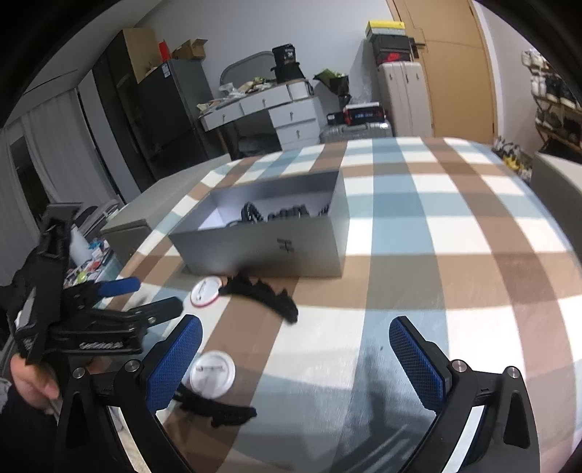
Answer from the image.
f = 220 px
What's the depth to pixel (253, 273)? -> 22.0 centimetres.
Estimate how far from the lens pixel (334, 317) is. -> 16.4 centimetres.
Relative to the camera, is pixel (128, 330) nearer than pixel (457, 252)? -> Yes.
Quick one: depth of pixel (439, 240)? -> 19.0 centimetres.
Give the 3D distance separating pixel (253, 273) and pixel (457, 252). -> 20.0 centimetres.
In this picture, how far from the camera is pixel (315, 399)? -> 11.9 centimetres.
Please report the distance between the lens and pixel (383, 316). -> 15.2 centimetres.
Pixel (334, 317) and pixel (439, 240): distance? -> 13.1 centimetres.
